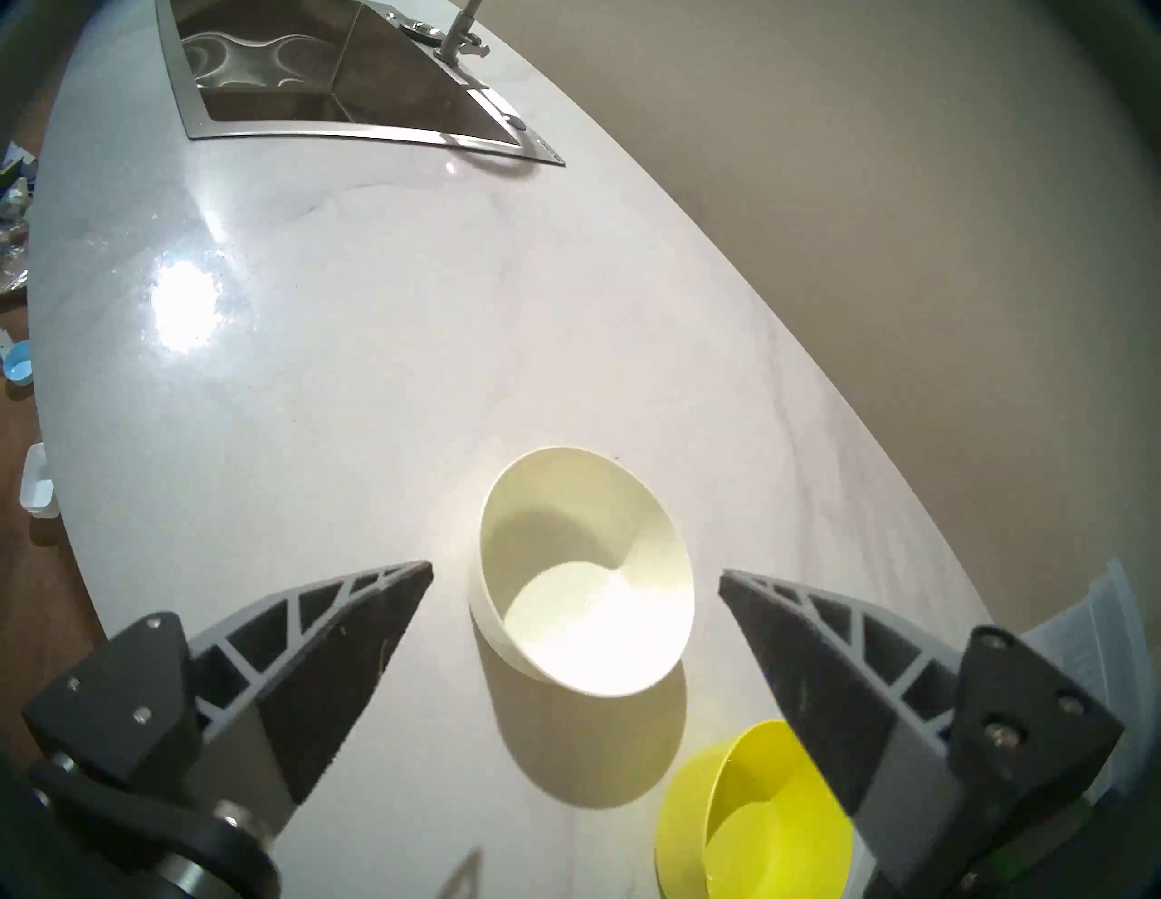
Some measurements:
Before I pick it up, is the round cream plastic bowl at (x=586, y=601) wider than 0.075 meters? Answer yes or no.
yes
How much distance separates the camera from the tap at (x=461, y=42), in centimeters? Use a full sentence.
The tap at (x=461, y=42) is at a depth of 53.8 centimeters.
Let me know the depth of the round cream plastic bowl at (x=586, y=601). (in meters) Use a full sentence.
The round cream plastic bowl at (x=586, y=601) has a depth from the camera of 0.241 meters.
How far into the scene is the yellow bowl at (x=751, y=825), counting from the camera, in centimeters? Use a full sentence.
The z-distance from the camera to the yellow bowl at (x=751, y=825) is 21.2 centimeters.
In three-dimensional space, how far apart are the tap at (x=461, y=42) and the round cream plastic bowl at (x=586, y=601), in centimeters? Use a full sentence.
Going straight from the tap at (x=461, y=42) to the round cream plastic bowl at (x=586, y=601) covers 75.0 centimeters.
